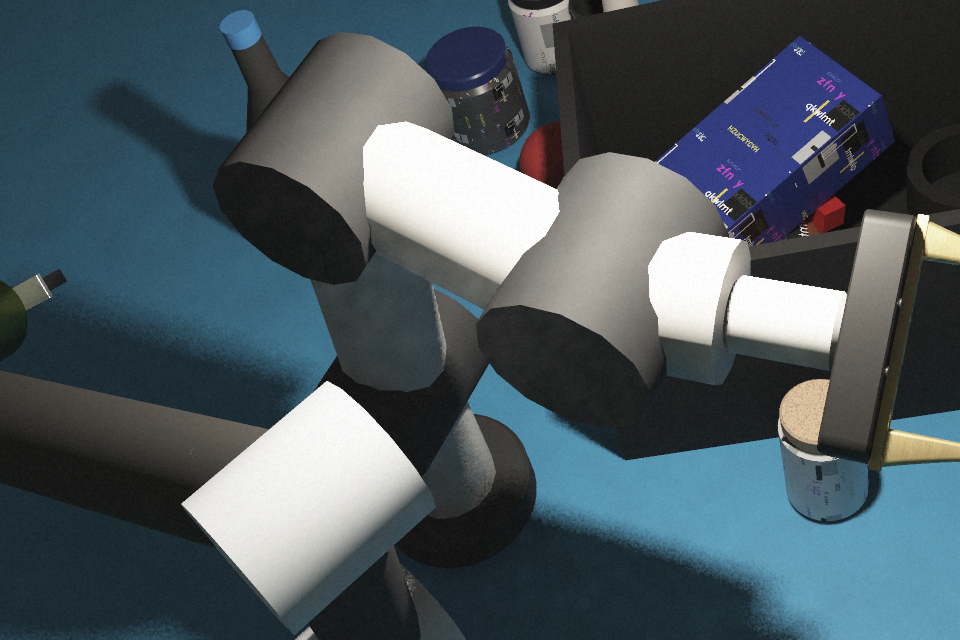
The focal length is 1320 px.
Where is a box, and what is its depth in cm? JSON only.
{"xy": [783, 143], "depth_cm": 103.2}
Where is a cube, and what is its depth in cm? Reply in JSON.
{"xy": [828, 214], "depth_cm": 106.4}
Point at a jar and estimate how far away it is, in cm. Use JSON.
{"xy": [480, 88], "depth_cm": 129.1}
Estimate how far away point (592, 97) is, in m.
1.158
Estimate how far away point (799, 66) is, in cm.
105.8
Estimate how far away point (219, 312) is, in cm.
131.2
